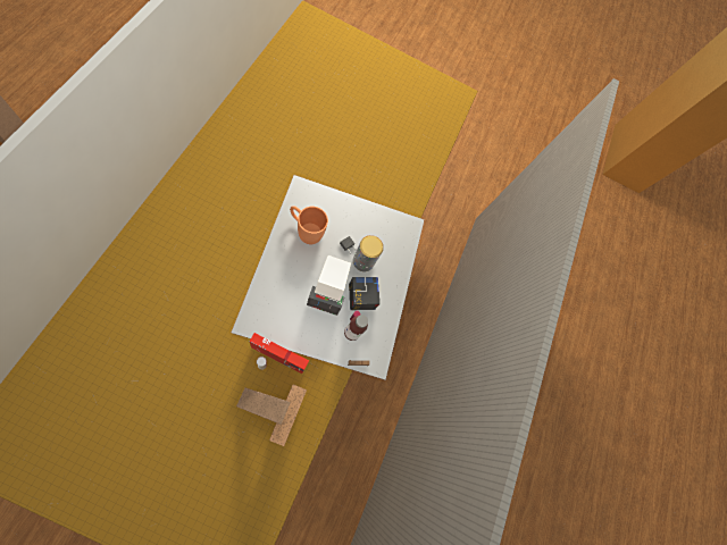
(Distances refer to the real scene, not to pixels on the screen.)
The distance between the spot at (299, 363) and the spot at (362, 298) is 24.9 cm.
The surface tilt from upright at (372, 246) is 90°.
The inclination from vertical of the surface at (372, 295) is 90°.
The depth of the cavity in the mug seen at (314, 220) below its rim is 9.0 cm.
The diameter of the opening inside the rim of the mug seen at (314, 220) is 7.7 cm.
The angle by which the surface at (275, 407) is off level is 54°.
